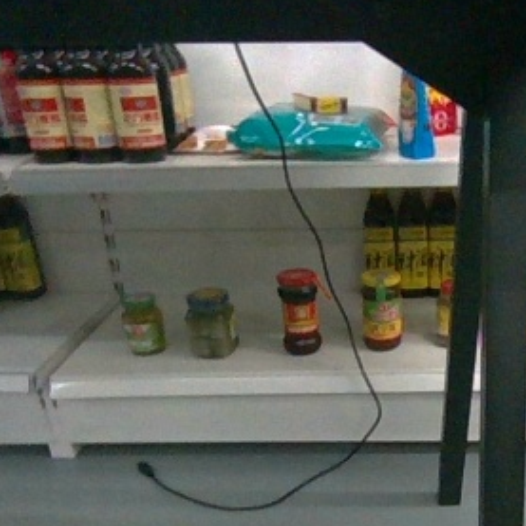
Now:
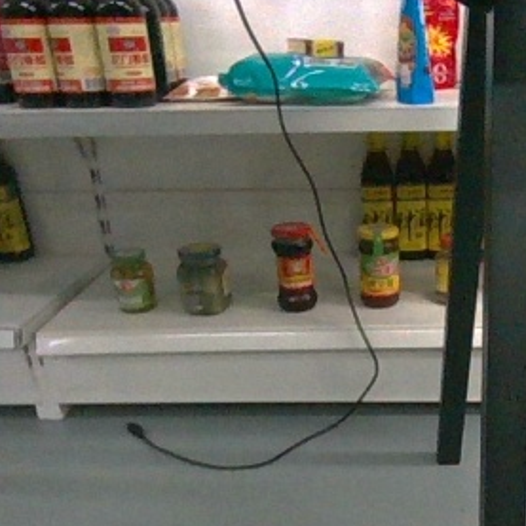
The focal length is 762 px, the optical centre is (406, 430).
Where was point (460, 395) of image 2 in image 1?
[461, 436]
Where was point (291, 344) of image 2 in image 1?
[296, 388]
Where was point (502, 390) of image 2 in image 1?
[497, 467]
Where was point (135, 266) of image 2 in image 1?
[146, 311]
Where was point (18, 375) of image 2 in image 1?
[32, 416]
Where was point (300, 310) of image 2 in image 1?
[306, 353]
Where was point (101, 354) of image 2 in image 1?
[112, 396]
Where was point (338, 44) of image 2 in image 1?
[342, 100]
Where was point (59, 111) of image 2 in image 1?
[73, 166]
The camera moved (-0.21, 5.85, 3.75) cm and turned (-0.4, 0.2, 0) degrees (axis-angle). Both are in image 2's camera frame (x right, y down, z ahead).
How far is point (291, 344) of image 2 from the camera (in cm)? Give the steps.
Same point in image 1: (296, 388)
Lens distortion: small
Without the rotation = (296, 388) rotated by (0.4, -0.2, 0) degrees = (293, 383)
Shift in y = 383 - 344 = 39 px
Pixels from centre = 383 - 430 = -47 px
Depth = (focal length × move down - pixels from centre × move ahead) / shift = (762 × 5.85 - (-47) × 3.75) / 39 = (4457.7 - (-176.25)) / 39 = 4633.95 / 39 = 118.8 cm
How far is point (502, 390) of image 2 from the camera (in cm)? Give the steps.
Same point in image 1: (497, 467)
Lens distortion: small
Without the rotation = (497, 467) rotated by (0.4, -0.2, 0) degrees = (494, 462)
Shift in y = 462 - 390 = 72 px
Pixels from centre = 462 - 430 = 32 px
Depth = (focal length × move down - pixels from centre × move ahead) / shift = (762 × 5.85 - 32 × 3.75) / 72 = (4457.7 - 120) / 72 = 4337.7 / 72 = 60.2 cm
